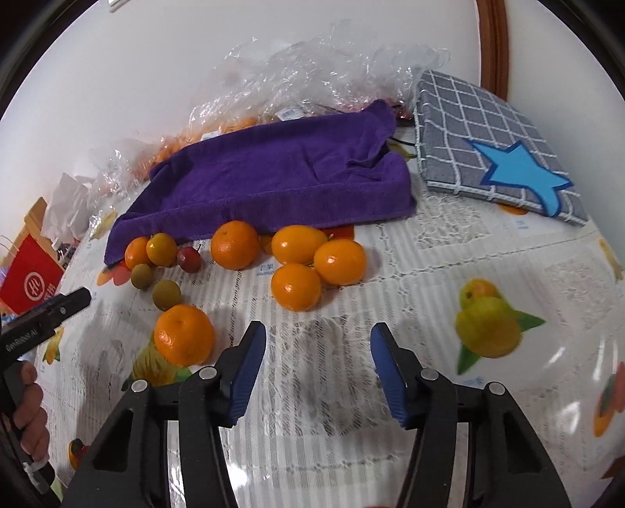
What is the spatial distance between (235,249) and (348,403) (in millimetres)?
134

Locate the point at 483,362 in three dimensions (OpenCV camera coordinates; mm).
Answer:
(103, 60, 114)

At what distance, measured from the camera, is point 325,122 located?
0.313 m

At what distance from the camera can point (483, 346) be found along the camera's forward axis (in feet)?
0.394

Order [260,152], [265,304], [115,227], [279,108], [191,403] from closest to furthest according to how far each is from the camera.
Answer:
[191,403] < [265,304] < [115,227] < [260,152] < [279,108]

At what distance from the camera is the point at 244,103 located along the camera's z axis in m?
0.376

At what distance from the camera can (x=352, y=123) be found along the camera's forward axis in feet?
0.996

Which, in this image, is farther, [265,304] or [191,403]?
[265,304]

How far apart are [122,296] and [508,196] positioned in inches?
16.56

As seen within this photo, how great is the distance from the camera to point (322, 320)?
6.14 inches

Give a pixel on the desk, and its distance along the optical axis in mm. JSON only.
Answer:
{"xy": [430, 281], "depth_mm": 160}

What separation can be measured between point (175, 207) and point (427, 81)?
0.444 meters

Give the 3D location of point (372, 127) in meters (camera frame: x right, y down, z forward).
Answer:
(0.073, -0.183, 0.275)

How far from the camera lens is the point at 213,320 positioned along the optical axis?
168 mm

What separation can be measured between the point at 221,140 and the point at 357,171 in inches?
9.83

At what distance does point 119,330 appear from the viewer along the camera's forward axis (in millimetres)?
171

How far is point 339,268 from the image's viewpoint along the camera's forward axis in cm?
15.8

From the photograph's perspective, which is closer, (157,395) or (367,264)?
(157,395)
